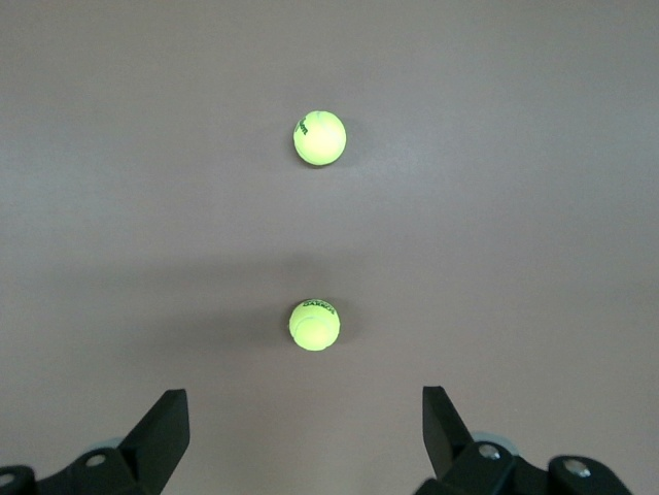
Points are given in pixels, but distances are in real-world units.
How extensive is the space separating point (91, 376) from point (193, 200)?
0.986ft

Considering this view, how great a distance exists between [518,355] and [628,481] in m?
0.28

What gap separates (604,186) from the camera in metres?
0.56

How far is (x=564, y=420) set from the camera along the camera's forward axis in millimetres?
600

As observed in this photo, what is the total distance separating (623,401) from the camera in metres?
0.60

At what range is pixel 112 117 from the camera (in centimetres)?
53.4

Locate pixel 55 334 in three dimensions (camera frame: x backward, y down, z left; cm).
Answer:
(-56.8, 12.3, 39.8)

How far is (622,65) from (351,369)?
56.5cm

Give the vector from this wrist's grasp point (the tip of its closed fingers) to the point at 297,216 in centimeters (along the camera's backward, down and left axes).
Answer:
(-39.1, -10.6, 3.7)

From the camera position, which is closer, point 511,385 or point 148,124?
point 148,124

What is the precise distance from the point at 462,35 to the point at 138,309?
1.926ft

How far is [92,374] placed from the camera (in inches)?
22.67

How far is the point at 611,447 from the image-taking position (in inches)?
23.89

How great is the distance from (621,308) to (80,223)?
30.94 inches

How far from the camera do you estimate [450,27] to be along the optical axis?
20.83 inches

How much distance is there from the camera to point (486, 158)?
551 mm

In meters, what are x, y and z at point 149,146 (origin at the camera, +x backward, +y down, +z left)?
(-0.540, -0.139, 0.248)

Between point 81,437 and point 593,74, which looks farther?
point 81,437

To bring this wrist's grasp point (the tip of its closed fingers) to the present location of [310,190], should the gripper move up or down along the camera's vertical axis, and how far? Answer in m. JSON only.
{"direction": "up", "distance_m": 0.141}

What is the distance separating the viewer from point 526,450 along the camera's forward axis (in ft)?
1.98

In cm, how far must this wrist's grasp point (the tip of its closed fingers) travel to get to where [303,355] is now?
42.7

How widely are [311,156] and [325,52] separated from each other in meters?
0.15

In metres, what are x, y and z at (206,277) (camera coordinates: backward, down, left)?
(-0.563, 0.041, 0.177)

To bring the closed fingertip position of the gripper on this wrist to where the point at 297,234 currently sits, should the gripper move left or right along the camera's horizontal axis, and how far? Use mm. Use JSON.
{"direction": "left", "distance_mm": 38}

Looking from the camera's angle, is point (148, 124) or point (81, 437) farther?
point (81, 437)
